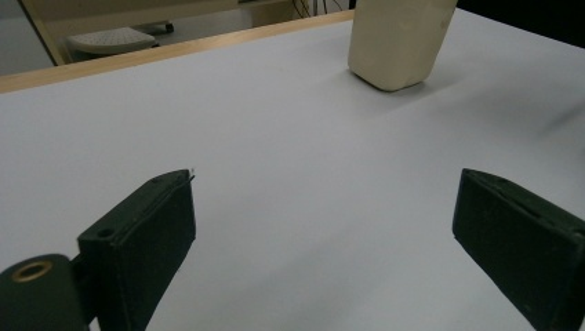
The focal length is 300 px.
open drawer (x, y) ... Open drawer not visible
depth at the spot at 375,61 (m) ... 0.323
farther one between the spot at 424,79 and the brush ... Not in frame
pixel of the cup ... 399,43
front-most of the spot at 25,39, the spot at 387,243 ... spot at 387,243
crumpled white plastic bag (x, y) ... Not visible
